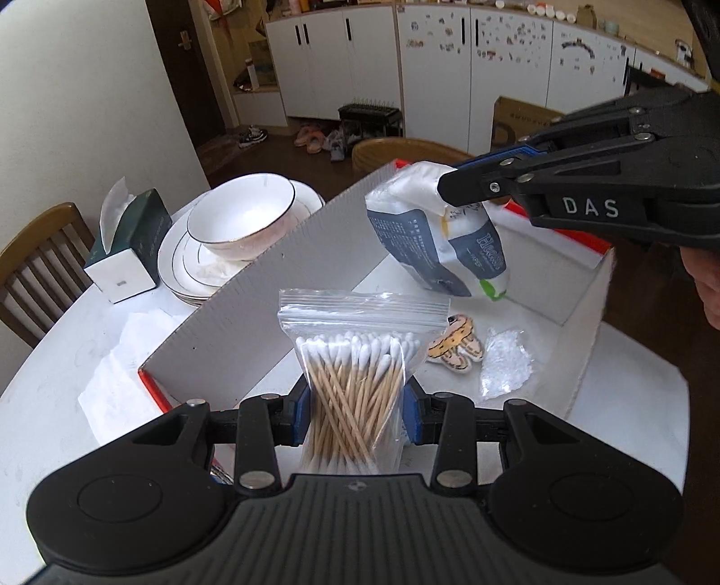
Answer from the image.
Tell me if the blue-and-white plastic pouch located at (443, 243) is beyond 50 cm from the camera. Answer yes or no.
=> no
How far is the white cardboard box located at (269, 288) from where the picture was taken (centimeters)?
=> roughly 24.8 cm
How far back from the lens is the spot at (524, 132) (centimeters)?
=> roughly 129.6 cm
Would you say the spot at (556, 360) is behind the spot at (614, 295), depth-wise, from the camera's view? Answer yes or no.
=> no
